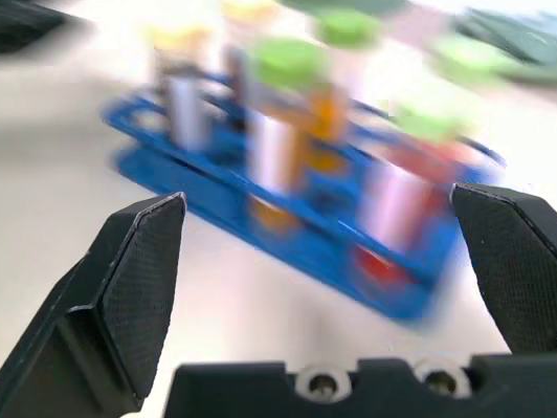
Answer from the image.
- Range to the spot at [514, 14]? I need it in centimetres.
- 56.1 cm
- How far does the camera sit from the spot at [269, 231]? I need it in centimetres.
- 23.9 cm
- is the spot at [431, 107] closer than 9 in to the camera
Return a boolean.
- true
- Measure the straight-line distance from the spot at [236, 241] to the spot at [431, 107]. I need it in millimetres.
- 143 mm
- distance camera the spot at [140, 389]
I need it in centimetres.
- 7.2 cm
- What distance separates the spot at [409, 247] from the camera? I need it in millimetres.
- 197 mm
